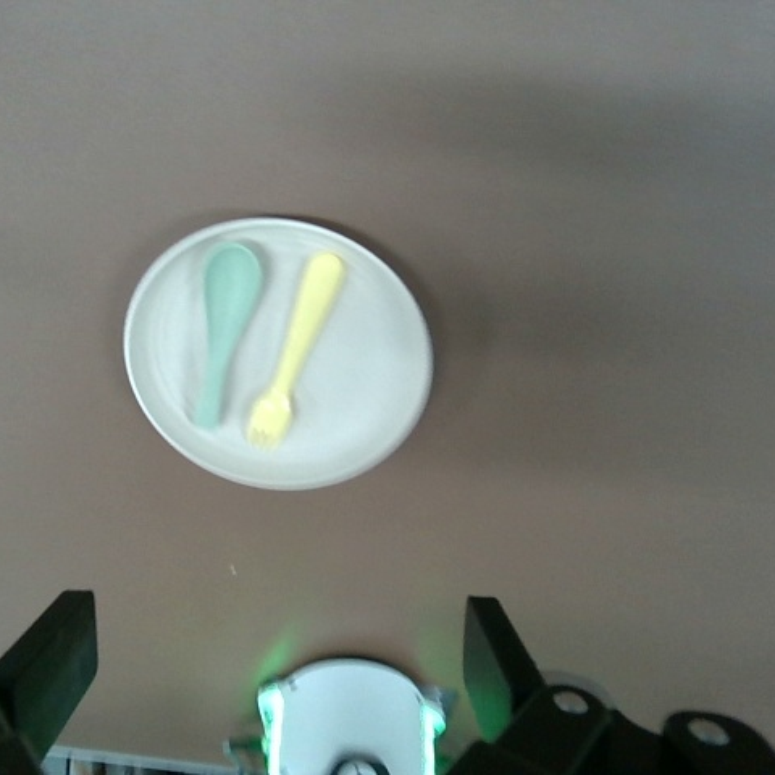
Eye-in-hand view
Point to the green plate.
I can't see the green plate here.
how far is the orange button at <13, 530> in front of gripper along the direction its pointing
I can't tell, because I don't see any orange button.
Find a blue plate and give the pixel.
There isn't a blue plate in this view.
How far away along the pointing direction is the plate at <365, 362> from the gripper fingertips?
11 inches
